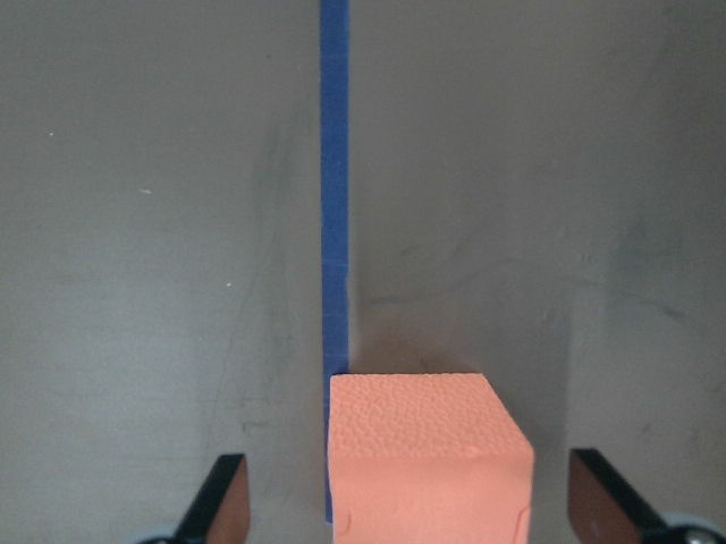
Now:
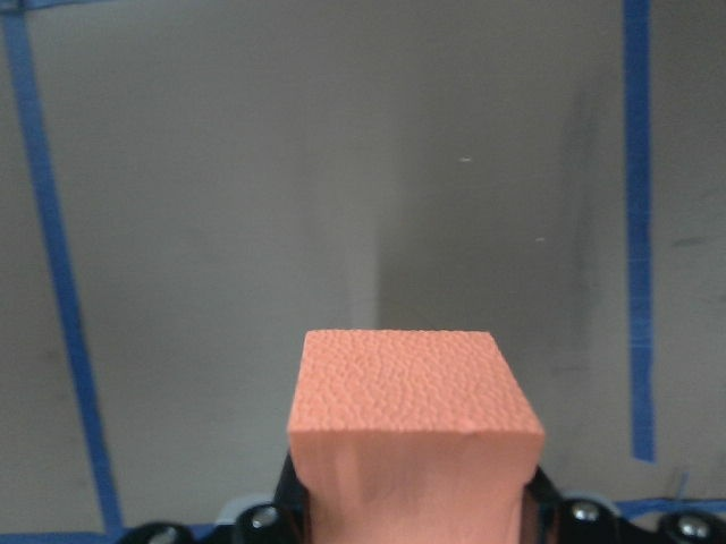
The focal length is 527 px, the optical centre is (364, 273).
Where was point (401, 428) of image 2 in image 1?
moved
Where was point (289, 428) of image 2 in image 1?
moved
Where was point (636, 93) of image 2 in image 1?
[330, 135]
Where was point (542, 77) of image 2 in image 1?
[227, 107]
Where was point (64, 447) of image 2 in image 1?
out of view
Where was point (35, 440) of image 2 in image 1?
out of view
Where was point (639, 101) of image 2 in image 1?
[333, 144]
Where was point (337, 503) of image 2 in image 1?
moved
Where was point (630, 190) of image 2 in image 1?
[323, 240]
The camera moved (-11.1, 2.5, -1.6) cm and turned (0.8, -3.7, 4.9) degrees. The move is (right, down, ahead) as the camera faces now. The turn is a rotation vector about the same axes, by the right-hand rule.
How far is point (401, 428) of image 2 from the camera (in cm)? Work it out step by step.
Same point in image 1: it moved, so can't triangulate
Estimated depth ≈ 11.9 cm
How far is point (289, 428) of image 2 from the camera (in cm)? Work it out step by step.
Same point in image 1: it moved, so can't triangulate
Estimated depth ≈ 11.9 cm
